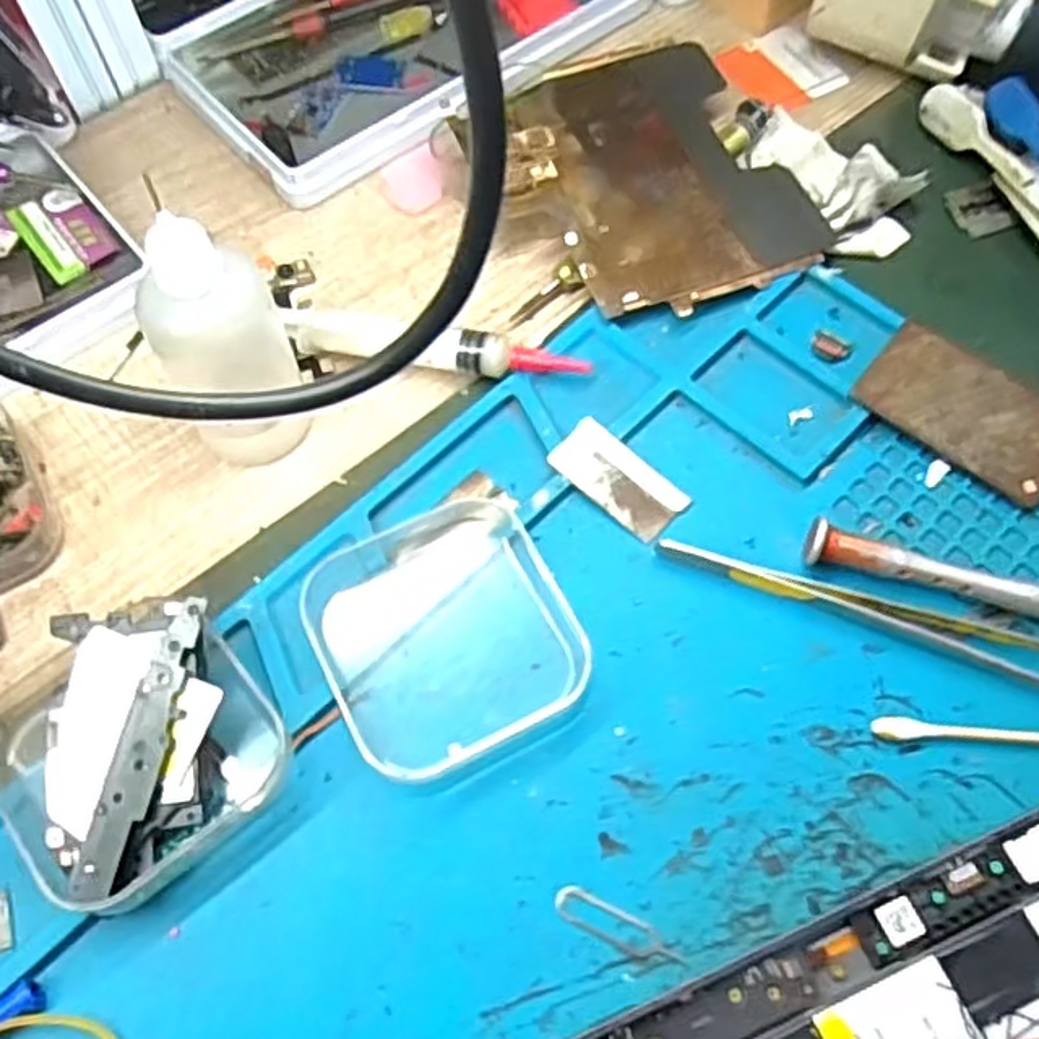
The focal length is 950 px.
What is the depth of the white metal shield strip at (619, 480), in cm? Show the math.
Opposite edges: (565, 437), (670, 523)
True span: about 4.0 cm
Span in the image = sqrt((670 - 565)^2 + (523 - 437)^2) = 136 px
Distance = focal length * true span / span in the image = 950 * 4.0 / 136 = 27.9 cm
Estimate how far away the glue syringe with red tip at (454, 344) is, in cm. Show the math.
Opposite edges: (284, 328), (592, 367)
True span: about 9.8 cm
Span in the image = sqrt((592 - 284)^2 + (367 - 328)^2) = 310 px
Distance = focal length * true span / span in the image = 950 * 9.8 / 310 = 30.0 cm
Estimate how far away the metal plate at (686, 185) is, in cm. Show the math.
Opposite edges: (558, 70), (720, 296)
True span: about 9.5 cm
Span in the image = sqrt((720 - 558)^2 + (296 - 70)^2) = 278 px
Distance = focal length * true span / span in the image = 950 * 9.5 / 278 = 32.5 cm
